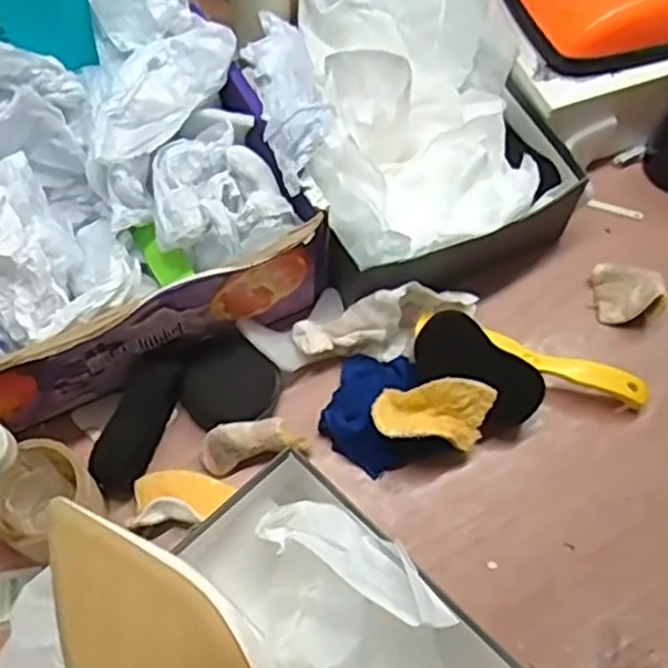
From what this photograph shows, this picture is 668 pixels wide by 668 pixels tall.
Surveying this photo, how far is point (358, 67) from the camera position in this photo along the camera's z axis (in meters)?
0.764

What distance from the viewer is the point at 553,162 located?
31.61 inches

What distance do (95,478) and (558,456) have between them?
1.394 ft

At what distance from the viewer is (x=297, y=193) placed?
2.201 ft

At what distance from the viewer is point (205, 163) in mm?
703

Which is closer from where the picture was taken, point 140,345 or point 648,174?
point 140,345

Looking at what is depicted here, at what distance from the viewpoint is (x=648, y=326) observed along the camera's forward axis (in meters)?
0.795

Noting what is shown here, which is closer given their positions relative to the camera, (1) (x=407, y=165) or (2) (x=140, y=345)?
(2) (x=140, y=345)

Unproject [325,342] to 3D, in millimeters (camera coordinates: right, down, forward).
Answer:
(-9, 11, 726)

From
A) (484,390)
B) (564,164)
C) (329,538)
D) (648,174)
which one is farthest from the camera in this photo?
(648,174)

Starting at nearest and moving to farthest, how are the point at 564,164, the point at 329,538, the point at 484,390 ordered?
the point at 329,538, the point at 484,390, the point at 564,164

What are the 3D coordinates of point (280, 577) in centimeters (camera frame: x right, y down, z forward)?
(-4.5, 20.5, 61.4)

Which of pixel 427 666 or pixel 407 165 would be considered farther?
pixel 407 165

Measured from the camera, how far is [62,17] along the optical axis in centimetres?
69.3

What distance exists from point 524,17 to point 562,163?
0.160m

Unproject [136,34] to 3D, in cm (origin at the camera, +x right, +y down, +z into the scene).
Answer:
(-18.3, -27.4, 71.9)

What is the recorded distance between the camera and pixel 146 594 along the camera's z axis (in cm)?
35.0

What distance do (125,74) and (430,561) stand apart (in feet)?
1.661

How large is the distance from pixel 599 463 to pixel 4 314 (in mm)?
547

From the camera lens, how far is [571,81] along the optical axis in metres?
0.791

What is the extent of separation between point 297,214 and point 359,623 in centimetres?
35.3

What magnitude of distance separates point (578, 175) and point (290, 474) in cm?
41.5

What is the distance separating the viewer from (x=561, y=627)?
0.632m
